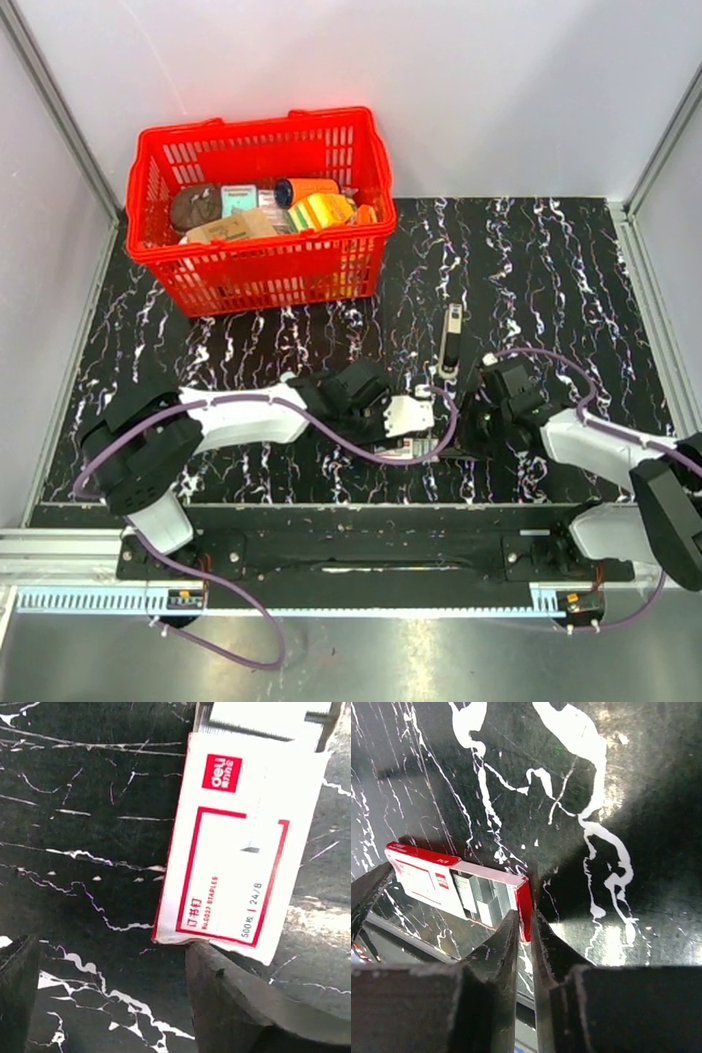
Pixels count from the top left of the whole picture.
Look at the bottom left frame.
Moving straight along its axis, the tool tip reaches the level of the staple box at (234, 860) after 0.9 cm.
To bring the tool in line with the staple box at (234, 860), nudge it right.
